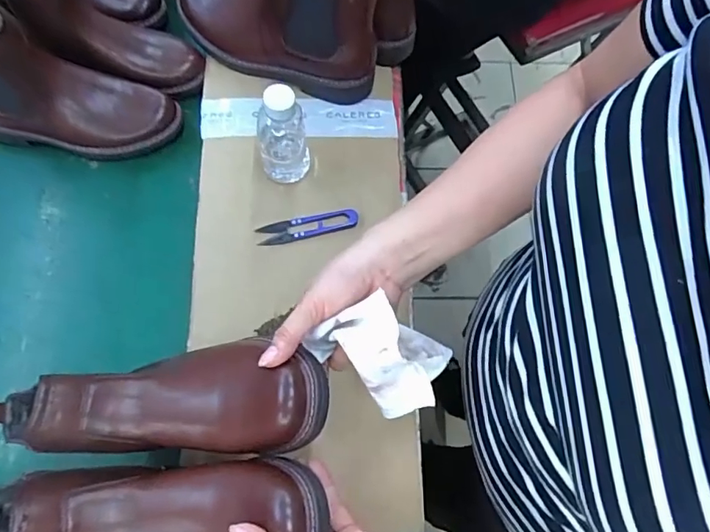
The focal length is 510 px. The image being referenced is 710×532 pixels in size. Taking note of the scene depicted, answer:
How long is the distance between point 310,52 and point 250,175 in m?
0.161

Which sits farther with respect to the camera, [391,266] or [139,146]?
[139,146]

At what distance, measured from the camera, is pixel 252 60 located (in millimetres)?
636

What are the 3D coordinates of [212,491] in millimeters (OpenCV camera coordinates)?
(-109, 172, 386)

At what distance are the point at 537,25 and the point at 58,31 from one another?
65.2 cm

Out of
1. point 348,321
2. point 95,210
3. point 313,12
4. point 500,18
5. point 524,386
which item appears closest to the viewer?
point 524,386

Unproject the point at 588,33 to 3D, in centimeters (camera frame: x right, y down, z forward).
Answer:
(38.6, -38.5, 83.8)

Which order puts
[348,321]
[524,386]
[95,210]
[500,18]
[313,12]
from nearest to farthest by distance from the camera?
[524,386], [348,321], [313,12], [95,210], [500,18]

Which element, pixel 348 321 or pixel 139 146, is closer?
pixel 348 321

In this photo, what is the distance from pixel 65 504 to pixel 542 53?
33.53 inches

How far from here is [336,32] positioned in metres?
0.570

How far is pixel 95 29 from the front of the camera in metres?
0.619

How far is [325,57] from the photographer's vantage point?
597 millimetres

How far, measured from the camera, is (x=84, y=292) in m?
0.610

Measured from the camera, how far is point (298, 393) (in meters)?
0.376

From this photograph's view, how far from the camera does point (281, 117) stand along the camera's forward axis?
1.684ft

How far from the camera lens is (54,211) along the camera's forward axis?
0.629 m

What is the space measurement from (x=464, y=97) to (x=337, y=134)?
55.9 centimetres

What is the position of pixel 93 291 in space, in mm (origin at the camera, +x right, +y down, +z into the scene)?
(-317, 31, 613)

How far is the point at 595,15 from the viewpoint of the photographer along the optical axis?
0.799 meters

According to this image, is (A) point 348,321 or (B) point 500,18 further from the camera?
(B) point 500,18

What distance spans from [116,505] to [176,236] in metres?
0.348

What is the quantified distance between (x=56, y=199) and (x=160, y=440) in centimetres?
38.9
